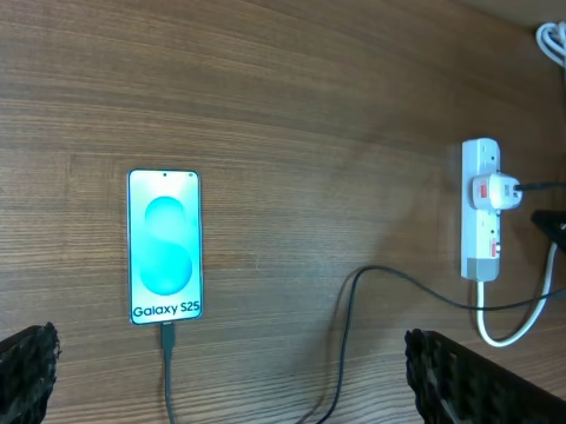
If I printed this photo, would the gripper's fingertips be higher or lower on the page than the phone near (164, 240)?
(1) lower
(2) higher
1
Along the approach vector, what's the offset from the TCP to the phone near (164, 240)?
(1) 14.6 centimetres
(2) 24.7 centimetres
2
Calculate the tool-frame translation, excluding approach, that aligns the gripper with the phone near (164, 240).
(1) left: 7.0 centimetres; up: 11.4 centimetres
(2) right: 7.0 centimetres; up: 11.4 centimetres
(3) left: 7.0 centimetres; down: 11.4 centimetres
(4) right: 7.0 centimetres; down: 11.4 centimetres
3
